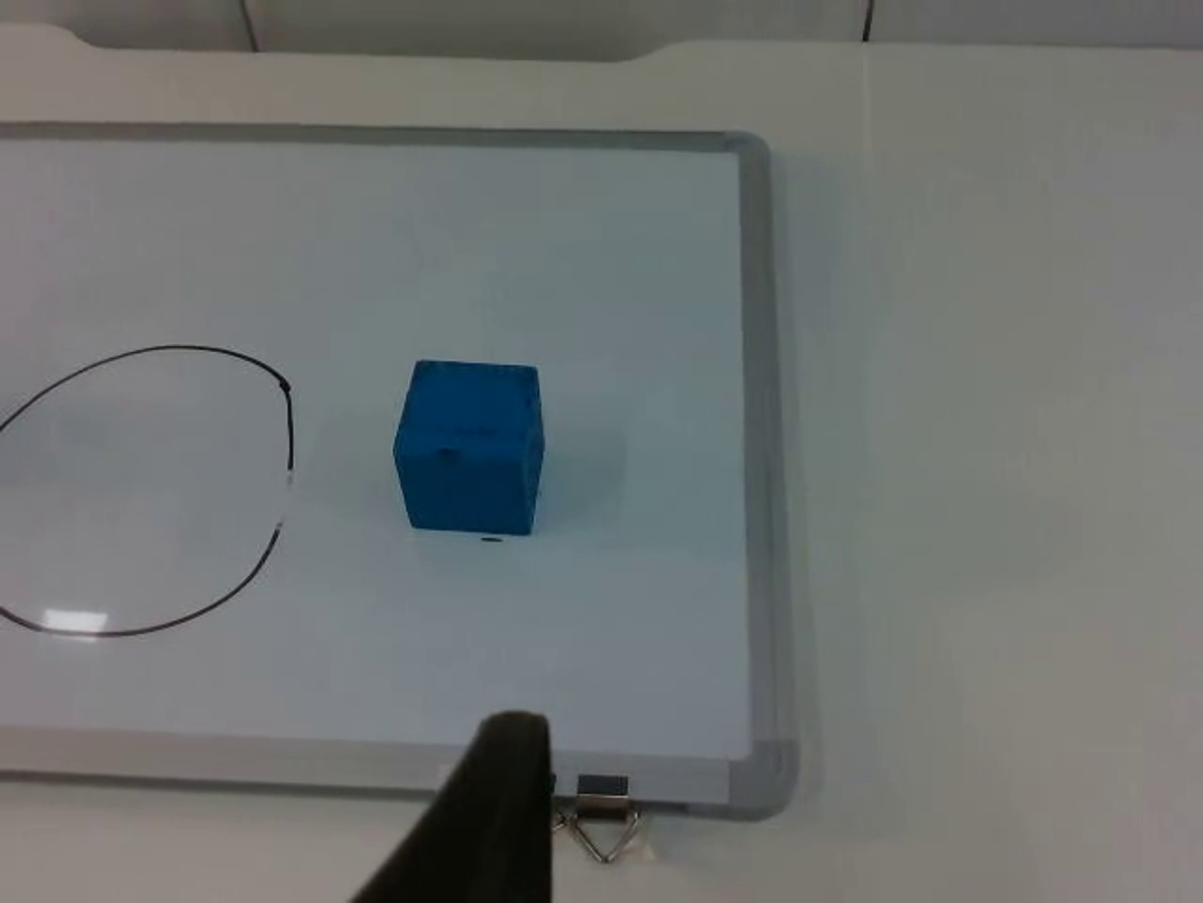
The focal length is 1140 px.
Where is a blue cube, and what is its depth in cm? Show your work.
Location: (470, 433)
Opposite edges: (464, 532), (473, 363)
Size in the image = √((473 − 464)² + (532 − 363)²) = 169 px
Real size ≈ 6.8 cm
Distance = focal length × real size / size in the image = 1140 × 6.8 / 169 = 45.9 cm
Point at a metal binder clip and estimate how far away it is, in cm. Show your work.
Location: (604, 800)
Opposite edges: (592, 856), (617, 777)
Size in the image = √((617 − 592)² + (856 − 777)²) = 83 px
Real size ≈ 2.7 cm
Distance = focal length × real size / size in the image = 1140 × 2.7 / 83 = 37.1 cm
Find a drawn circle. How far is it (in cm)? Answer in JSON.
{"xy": [147, 461], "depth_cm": 49.5}
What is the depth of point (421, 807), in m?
0.397
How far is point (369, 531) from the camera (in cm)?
46.6
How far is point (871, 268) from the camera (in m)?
0.566
